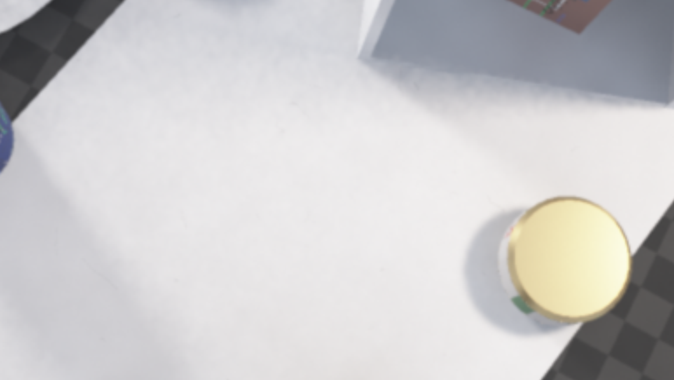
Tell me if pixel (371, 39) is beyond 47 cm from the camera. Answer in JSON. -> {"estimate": true}
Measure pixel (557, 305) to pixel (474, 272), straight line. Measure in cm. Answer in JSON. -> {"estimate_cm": 6}
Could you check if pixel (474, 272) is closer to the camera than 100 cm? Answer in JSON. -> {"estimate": true}
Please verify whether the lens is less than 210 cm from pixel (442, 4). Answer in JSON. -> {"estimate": true}
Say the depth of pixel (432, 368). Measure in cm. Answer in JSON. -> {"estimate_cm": 82}
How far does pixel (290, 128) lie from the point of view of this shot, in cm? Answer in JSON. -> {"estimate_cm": 84}
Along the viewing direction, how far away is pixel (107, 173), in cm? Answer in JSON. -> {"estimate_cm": 82}
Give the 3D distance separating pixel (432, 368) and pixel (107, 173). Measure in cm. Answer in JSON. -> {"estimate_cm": 25}
